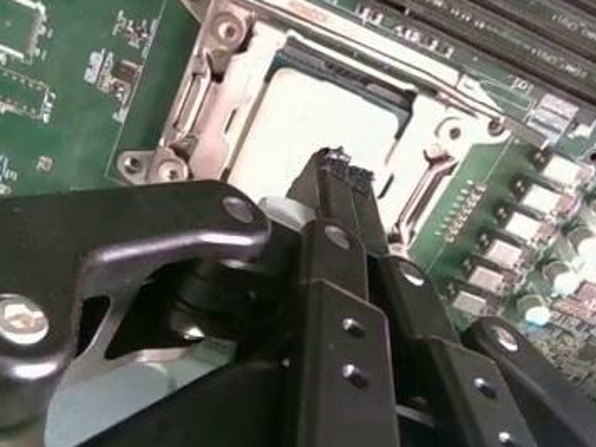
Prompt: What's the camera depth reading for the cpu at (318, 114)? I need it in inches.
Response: around 7.4 in

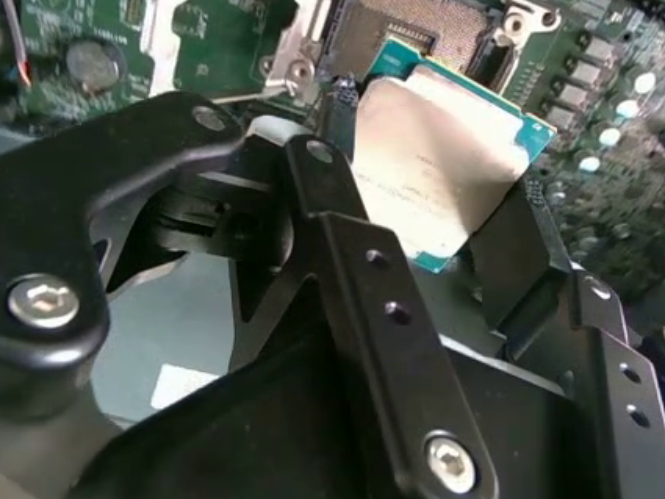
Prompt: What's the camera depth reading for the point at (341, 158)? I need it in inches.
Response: around 4.5 in

